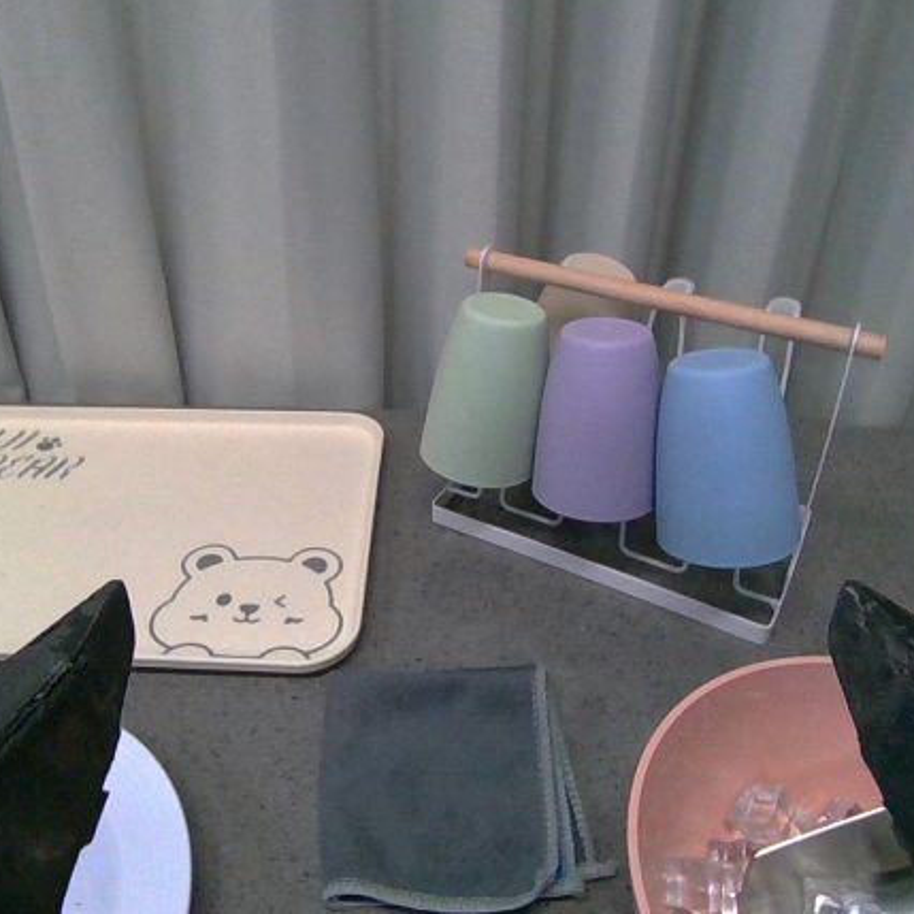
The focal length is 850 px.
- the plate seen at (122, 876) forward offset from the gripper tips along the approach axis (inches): 5.3
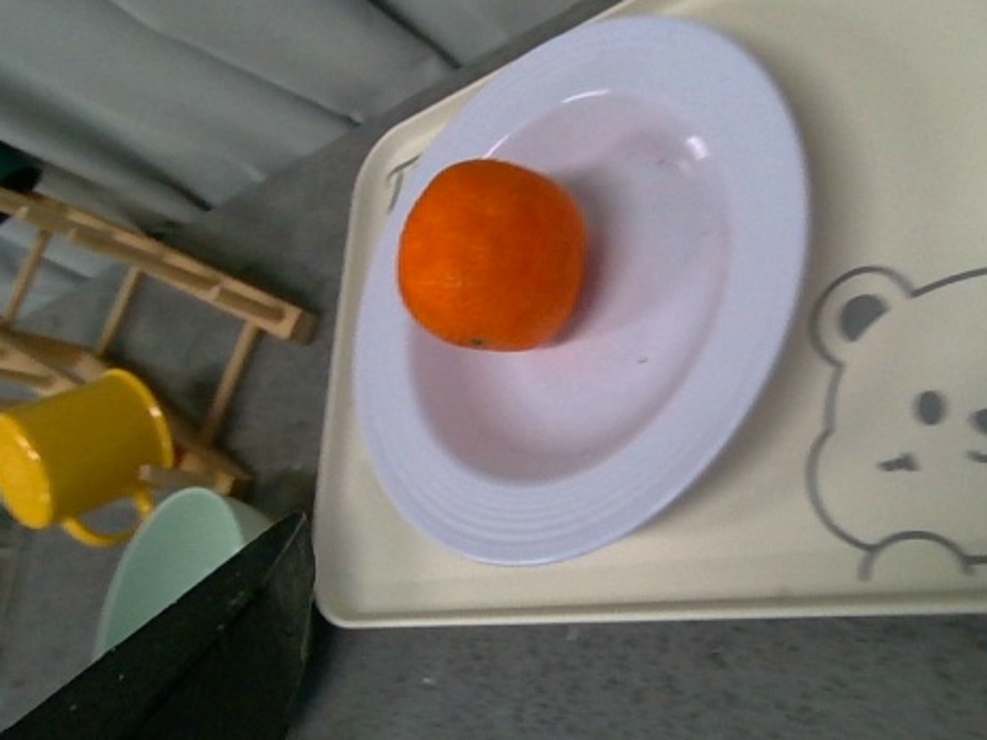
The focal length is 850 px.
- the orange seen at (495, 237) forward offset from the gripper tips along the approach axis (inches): 8.3
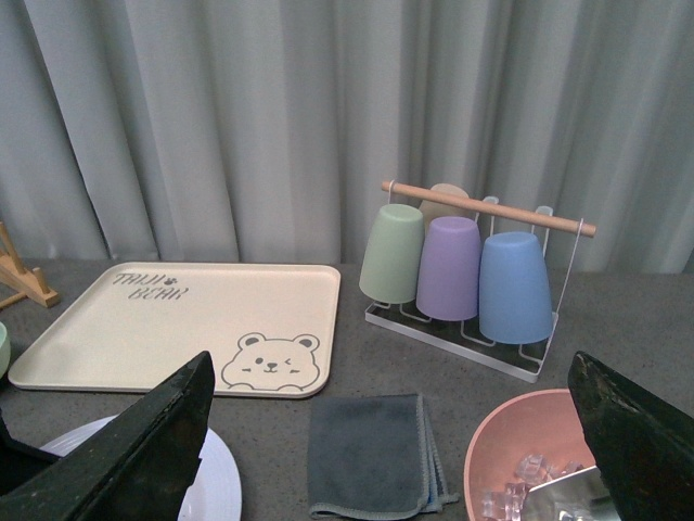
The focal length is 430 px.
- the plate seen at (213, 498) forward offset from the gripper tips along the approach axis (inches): 5.3
